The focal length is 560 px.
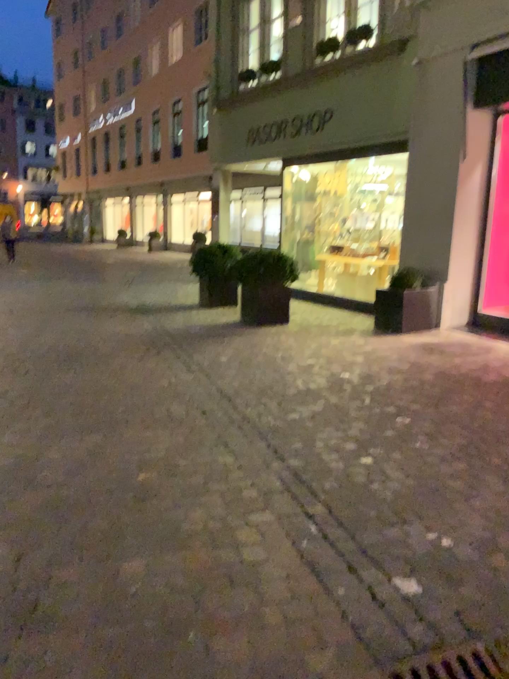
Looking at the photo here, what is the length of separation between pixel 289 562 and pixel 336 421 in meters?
1.66

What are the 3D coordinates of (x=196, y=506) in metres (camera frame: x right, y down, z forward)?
(-0.26, 0.80, 2.58)

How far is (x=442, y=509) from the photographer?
259cm

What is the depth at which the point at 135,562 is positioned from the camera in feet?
6.92

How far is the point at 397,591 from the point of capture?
79.7 inches

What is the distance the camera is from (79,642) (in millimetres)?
1681

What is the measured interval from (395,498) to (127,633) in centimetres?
145

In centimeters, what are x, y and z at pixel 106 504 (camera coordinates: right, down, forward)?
(-67, 78, 254)

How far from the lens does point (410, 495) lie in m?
2.72

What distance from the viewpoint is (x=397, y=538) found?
2361 millimetres

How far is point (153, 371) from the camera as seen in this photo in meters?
4.89

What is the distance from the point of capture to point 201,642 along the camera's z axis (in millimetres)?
1713

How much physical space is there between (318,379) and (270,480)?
1.98 m

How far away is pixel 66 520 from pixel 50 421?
1.30 m

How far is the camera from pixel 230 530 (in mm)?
2391

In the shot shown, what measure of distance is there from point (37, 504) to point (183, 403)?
5.40 ft

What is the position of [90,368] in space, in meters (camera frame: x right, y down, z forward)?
(-1.43, 0.32, 4.89)

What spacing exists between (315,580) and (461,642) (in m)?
0.52
